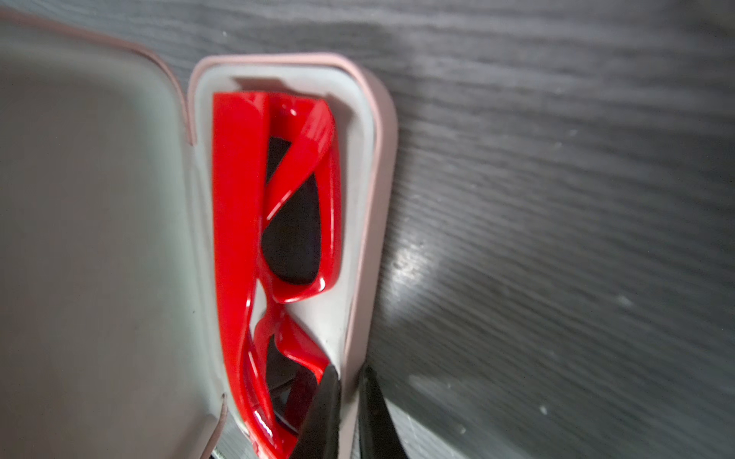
Operator: Which is at less depth: point (441,439) or point (306,429)?
(1) point (441,439) (2) point (306,429)
Robot: (2) point (306,429)
Operator: How far does the camera sit from point (273,293)?
(1) 9 centimeters (2) 6 centimeters (3) 15 centimeters (4) 4 centimeters
Robot: (1) 9 centimeters
Operator: How far is point (406,135) from point (441,439)?
(1) 4 centimeters (2) 2 centimeters (3) 9 centimeters
Robot: (3) 9 centimeters
Operator: Given 15 centimeters, is point (459,367) nearer the camera than that?
(1) No (2) Yes
Robot: (2) Yes
Operator: From the camera, how far is point (218,194)?
(1) 64 centimeters (2) 7 centimeters (3) 31 centimeters (4) 15 centimeters
Robot: (2) 7 centimeters
Operator: Of the two, point (406,135) and point (180,167), which is closest to the camera?
(1) point (180,167) (2) point (406,135)
Robot: (2) point (406,135)
Operator: what's the real distance point (180,167) to point (306,429)
(1) 16 centimeters (2) 8 centimeters
Robot: (2) 8 centimeters
